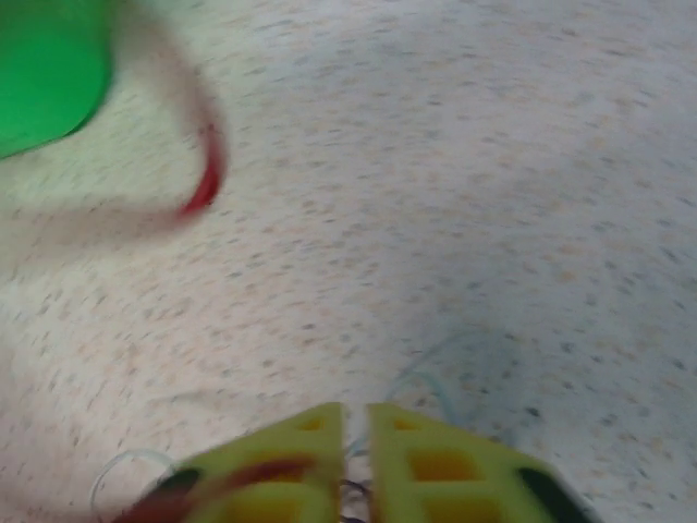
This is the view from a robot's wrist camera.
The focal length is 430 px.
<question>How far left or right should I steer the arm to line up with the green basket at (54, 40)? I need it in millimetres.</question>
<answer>121 mm to the left</answer>
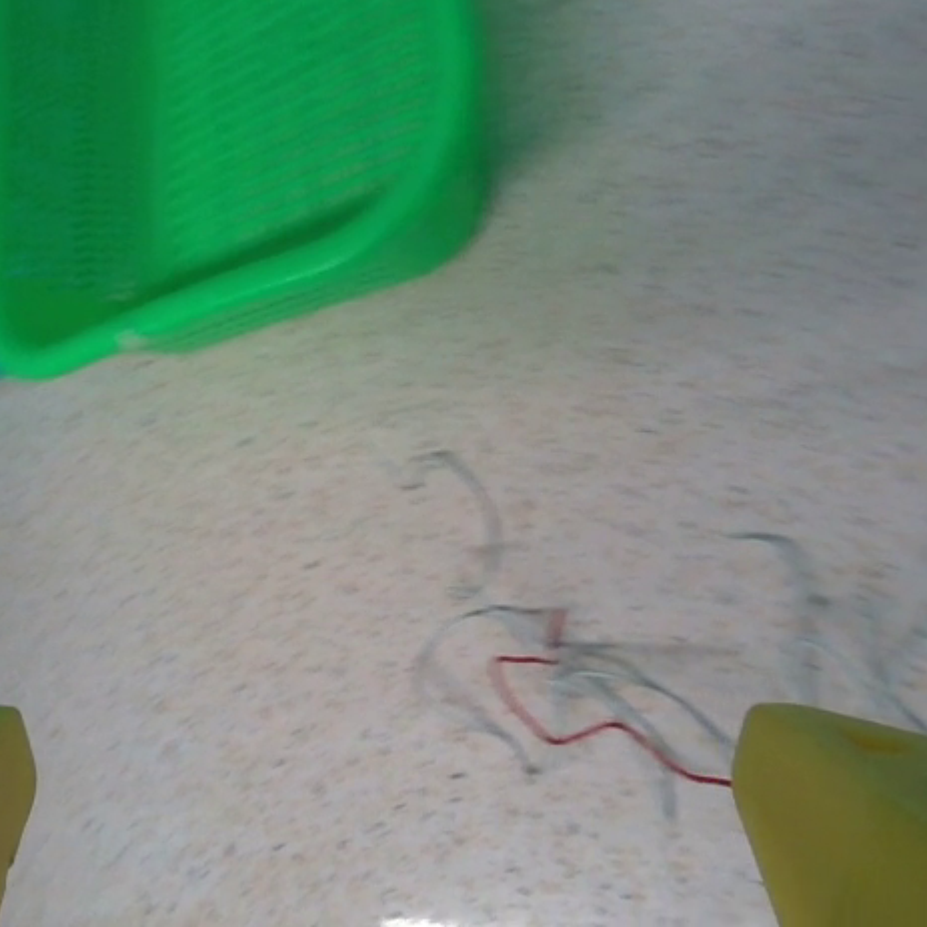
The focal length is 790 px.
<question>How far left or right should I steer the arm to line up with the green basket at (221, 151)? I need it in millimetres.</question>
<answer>84 mm to the left</answer>
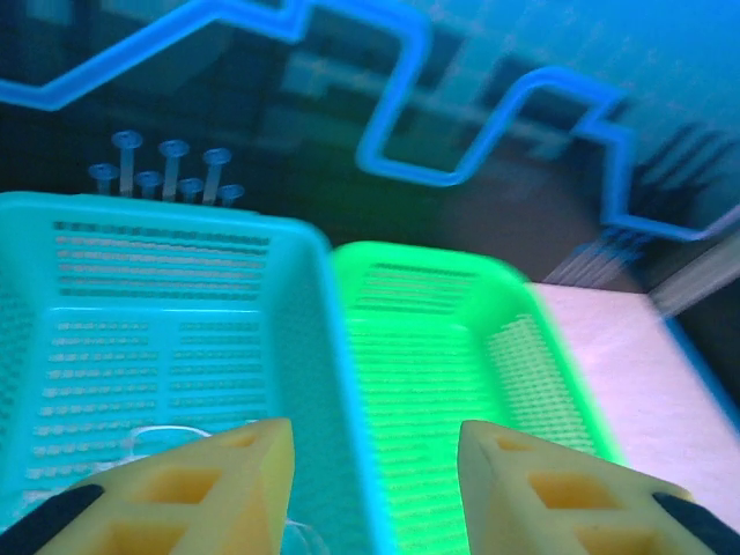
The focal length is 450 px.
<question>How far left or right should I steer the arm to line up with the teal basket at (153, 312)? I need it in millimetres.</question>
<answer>208 mm to the left</answer>
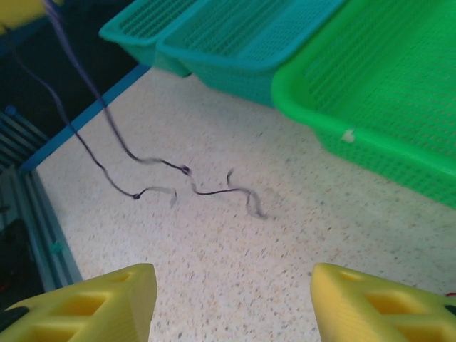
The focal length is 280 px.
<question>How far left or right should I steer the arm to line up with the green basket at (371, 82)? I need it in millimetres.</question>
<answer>176 mm to the right</answer>
